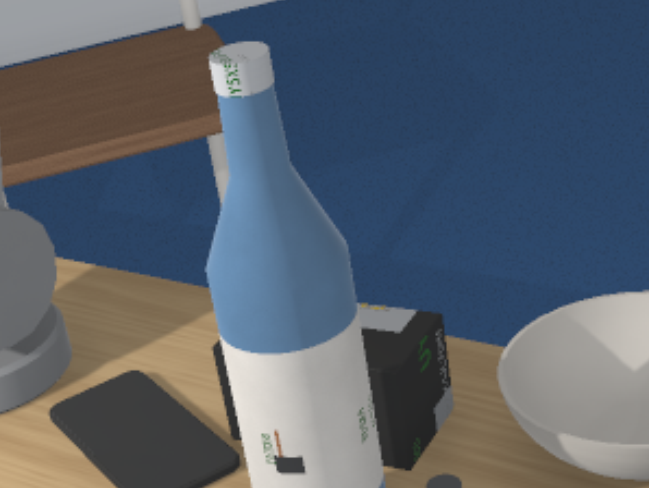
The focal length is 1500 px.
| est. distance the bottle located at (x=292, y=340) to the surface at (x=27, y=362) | 33.5 centimeters |
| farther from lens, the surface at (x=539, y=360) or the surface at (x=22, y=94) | the surface at (x=22, y=94) |
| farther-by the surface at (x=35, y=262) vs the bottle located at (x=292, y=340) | 27.7 centimeters |
